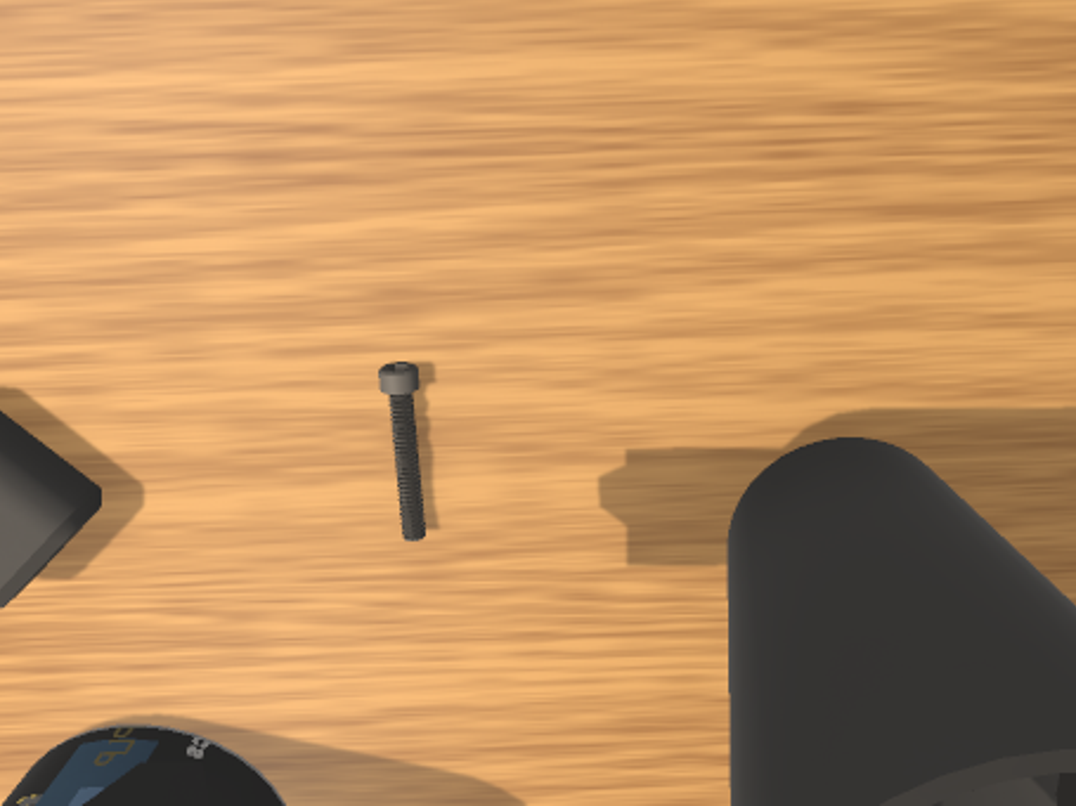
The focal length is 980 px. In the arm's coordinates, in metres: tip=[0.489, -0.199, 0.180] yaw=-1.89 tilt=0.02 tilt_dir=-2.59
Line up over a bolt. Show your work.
Bolt: pixel (405, 443)
Where the gripper would land: (625, 457)
Error right in the picture ≈ -0.045 m
Error up in the picture ≈ 0.006 m
Picture right, in the arm's axes = (cos(yaw), sin(yaw)) = (cos(-1.89), sin(-1.89)) = (-0.314, -0.949)
Picture up, in the arm's axes = (-sin(yaw), cos(yaw)) = (0.949, -0.314)
Move = error right * picture right + error up * picture up = -0.045 * (-0.314, -0.949) + 0.006 * (0.949, -0.314) = (0.020, 0.041) m
Target = tip + move = (0.489, -0.199) + (0.020, 0.041) = (0.509, -0.158) m
Distance to move = sqrt(0.020^2 + 0.041^2) = 0.046 m
Already lined up (within 0.02 m)? 0.046 >= 0.02, so no
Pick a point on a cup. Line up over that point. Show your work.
Cup: pixel (928, 655)
Where the gripper would land: (625, 457)
Error right in the picture ≈ 0.036 m
Error up in the picture ≈ 0.011 m (as if seen from straight overhead; perspective puts the point's pixel below the landing spot)
Picture right, in the arm's axes = (cos(yaw), sin(yaw)) = (cos(-1.89), sin(-1.89)) = (-0.314, -0.949)
Picture up, in the arm's axes = (-sin(yaw), cos(yaw)) = (0.949, -0.314)
Move = error right * picture right + error up * picture up = 0.036 * (-0.314, -0.949) + 0.011 * (0.949, -0.314) = (-0.001, -0.038) m
Target = tip + move = (0.489, -0.199) + (-0.001, -0.038) = (0.488, -0.237) m
Distance to move = sqrt((-0.001)^2 + (-0.038)^2) = 0.038 m
Already lined up (within 0.02 m)? 0.038 >= 0.02, so no
